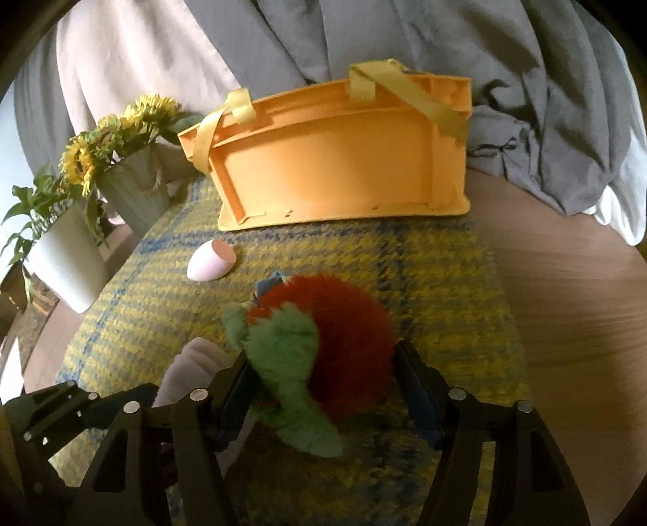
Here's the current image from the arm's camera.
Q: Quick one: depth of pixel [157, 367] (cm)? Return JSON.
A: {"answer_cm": 16.5}
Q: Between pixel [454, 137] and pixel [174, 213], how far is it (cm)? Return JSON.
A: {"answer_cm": 46.4}
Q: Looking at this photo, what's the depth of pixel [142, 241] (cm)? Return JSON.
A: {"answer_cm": 34.9}
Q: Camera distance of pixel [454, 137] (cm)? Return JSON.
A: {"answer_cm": 17.2}
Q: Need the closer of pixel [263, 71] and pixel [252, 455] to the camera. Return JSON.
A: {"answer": "pixel [252, 455]"}
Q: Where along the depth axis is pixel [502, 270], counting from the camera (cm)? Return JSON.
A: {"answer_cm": 17.2}
